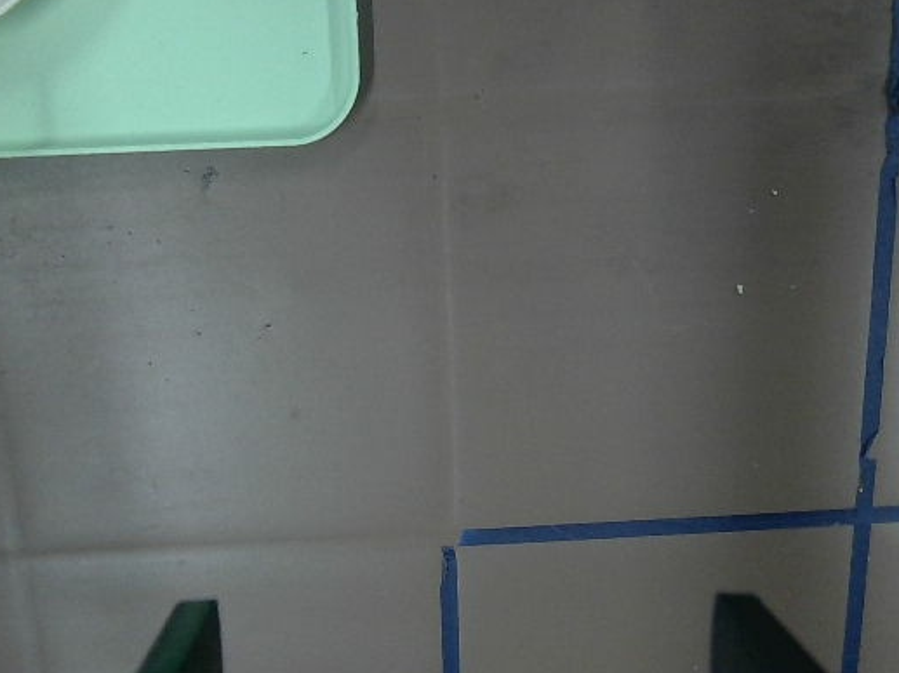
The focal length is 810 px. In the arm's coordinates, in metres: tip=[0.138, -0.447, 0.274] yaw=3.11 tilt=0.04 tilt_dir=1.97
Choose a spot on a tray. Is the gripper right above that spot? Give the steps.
Tray: at (179, 28)
Where the gripper would land: (418, 362)
Error right in the picture ≈ -0.113 m
Error up in the picture ≈ 0.171 m
Picture right, in the arm's axes = (cos(yaw), sin(yaw)) = (cos(3.11), sin(3.11)) = (-1.000, 0.032)
Picture up, in the arm's axes = (-sin(yaw), cos(yaw)) = (-0.032, -1.000)
Move = error right * picture right + error up * picture up = -0.113 * (-1.000, 0.032) + 0.171 * (-0.032, -1.000) = (0.108, -0.175) m
Goal = tip + move = (0.138, -0.447) + (0.108, -0.175) = (0.246, -0.622) m
Distance to move = sqrt(0.108^2 + (-0.175)^2) = 0.206 m
Lined up (within 0.02 m)? 0.206 >= 0.02, so no
